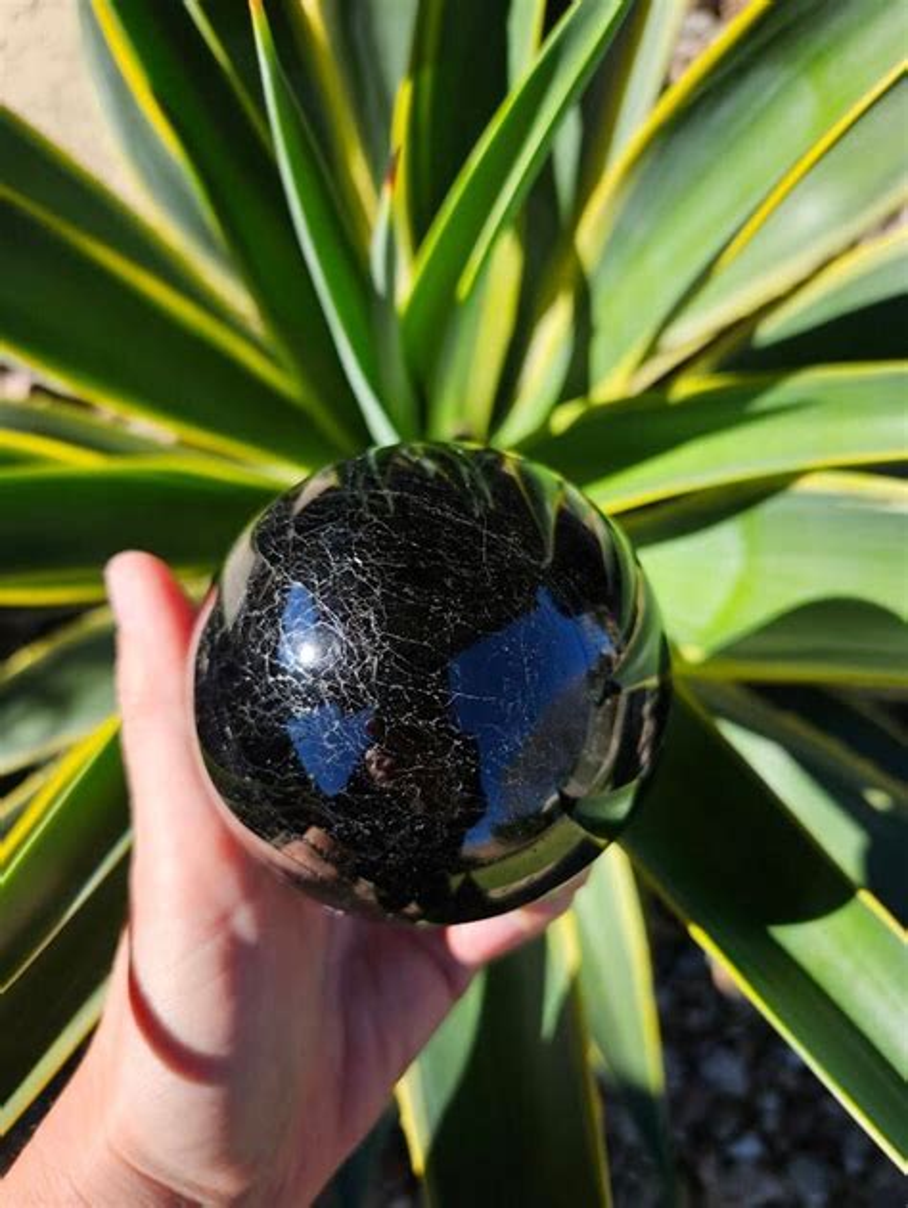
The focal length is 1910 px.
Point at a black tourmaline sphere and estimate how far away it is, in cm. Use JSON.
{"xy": [430, 682], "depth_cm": 36.4}
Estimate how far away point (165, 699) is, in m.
0.445
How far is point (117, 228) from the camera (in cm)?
53.8
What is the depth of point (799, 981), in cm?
45.8
